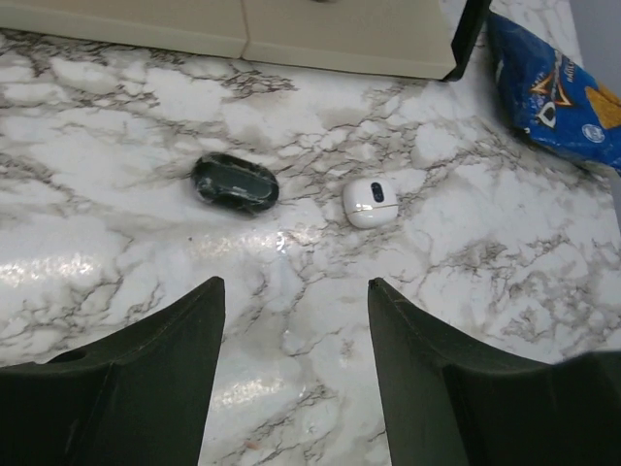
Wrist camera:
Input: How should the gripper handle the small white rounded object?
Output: Grip its sides gently.
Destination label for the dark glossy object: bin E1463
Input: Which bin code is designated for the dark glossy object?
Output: The dark glossy object is designated for bin E1463.
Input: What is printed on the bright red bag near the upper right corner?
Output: The bag near the upper right corner is predominantly blue, not bright red.
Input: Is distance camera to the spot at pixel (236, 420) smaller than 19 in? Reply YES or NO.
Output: YES
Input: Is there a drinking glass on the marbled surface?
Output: No, there is not.
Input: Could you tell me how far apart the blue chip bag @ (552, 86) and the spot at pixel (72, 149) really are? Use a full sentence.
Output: From the blue chip bag @ (552, 86) to the spot at pixel (72, 149) it is 21.7 in.
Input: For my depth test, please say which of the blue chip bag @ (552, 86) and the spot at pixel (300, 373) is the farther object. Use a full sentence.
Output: Of the blue chip bag @ (552, 86) and the spot at pixel (300, 373), the one farther from the camera is the blue chip bag @ (552, 86).
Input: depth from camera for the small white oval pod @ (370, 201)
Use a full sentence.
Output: Measured from the camera, the small white oval pod @ (370, 201) is 13.3 in away.
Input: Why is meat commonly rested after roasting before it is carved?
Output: Resting helps the meat retain more of its juices when it is carved.
